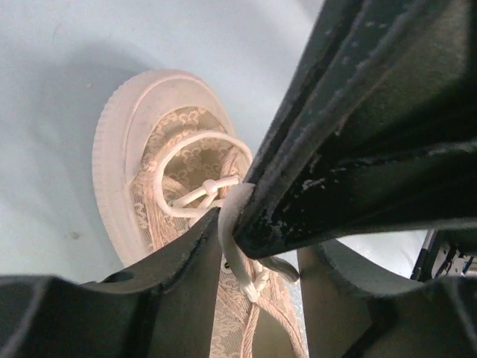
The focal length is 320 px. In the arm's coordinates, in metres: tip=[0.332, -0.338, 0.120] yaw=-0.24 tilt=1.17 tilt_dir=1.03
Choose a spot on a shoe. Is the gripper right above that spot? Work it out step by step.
Shoe: at (171, 154)
Where the gripper would land: (257, 217)
Gap right in the picture ≈ -0.024 m
Gap up in the picture ≈ 0.038 m
Picture right, in the arm's axes = (cos(yaw), sin(yaw)) = (cos(-0.24), sin(-0.24)) = (0.971, -0.238)
Picture up, in the arm's axes = (-sin(yaw), cos(yaw)) = (0.238, 0.971)
Move = gap right × picture right + gap up × picture up = -0.024 × (0.971, -0.238) + 0.038 × (0.238, 0.971) = (-0.014, 0.043) m
Target = tip + move = (0.332, -0.338) + (-0.014, 0.043) = (0.318, -0.295) m
Distance to move = √((-0.014)² + 0.043²) = 0.045 m
Lined up (within 0.02 m)? 0.045 ≥ 0.02, so no
